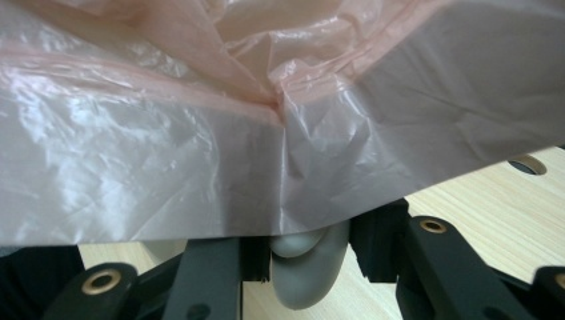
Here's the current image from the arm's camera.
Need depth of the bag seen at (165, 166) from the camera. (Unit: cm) It's 6.0 centimeters away.
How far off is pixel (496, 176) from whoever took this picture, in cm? The camera is 38.1 centimeters from pixel (496, 176).
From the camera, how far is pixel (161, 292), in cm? It's roughly 6.2 centimeters from the lens.
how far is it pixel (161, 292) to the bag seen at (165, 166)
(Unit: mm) Somewhere around 28 millimeters.
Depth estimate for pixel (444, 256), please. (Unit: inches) The camera is 2.4 inches from pixel (444, 256).
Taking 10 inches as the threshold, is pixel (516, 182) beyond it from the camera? yes
